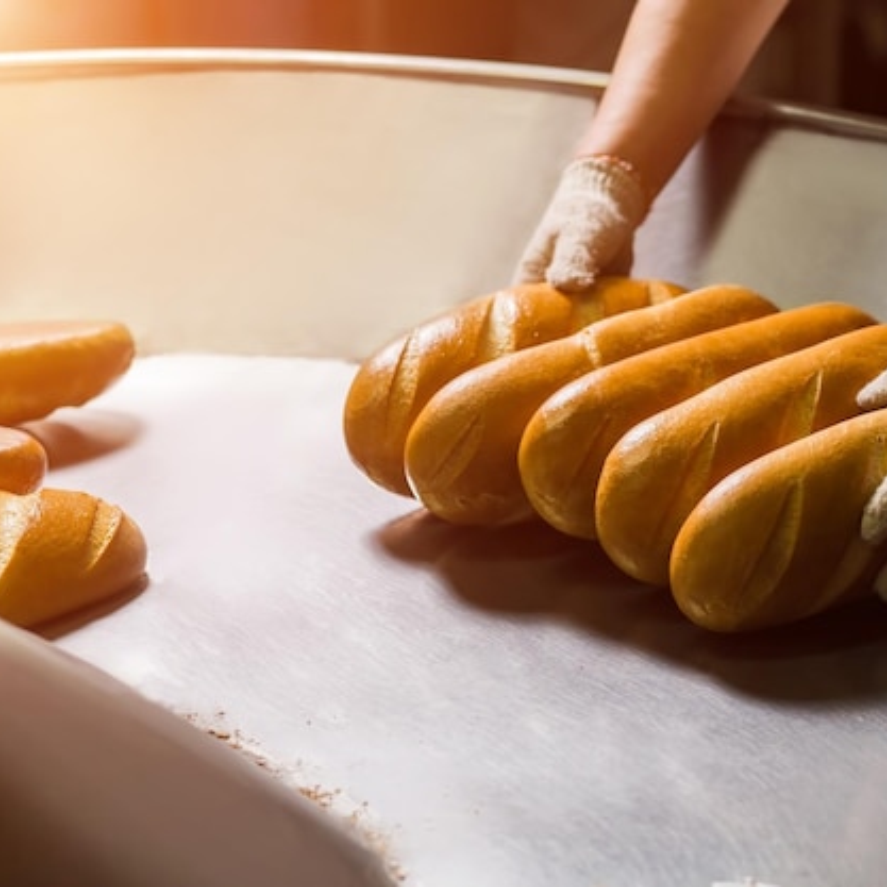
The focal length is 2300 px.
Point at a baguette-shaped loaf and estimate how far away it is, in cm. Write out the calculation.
Position in the image: (522, 383)
Opposite edges: (411, 486), (734, 286)
Apparent size = √((734 - 411)² + (486 - 286)²) = 380 px
Actual size ≈ 21.6 cm
Distance = focal length · actual size / apparent size = 2300 · 21.6 / 380 = 130.7 cm
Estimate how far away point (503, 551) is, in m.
1.341
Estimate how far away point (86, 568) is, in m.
1.249
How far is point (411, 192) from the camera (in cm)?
170.6
